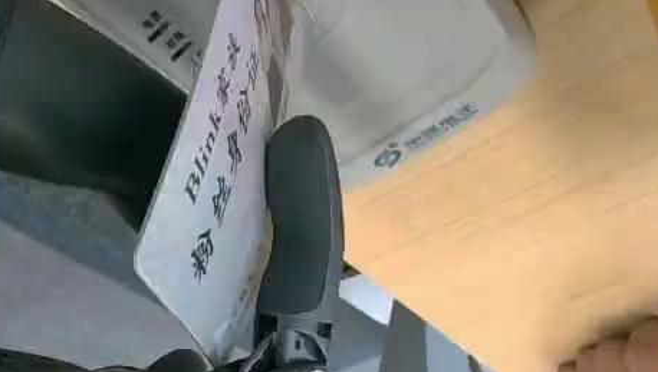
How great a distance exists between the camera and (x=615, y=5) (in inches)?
8.14

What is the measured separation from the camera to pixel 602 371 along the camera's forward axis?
376 mm

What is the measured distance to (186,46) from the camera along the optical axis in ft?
0.568

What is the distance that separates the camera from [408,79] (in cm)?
18.3

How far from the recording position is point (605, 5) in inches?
8.13

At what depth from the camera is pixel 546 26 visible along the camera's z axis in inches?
8.29

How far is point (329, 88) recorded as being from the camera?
0.181 m

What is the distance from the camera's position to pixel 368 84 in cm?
18.2

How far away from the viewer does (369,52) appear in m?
0.174
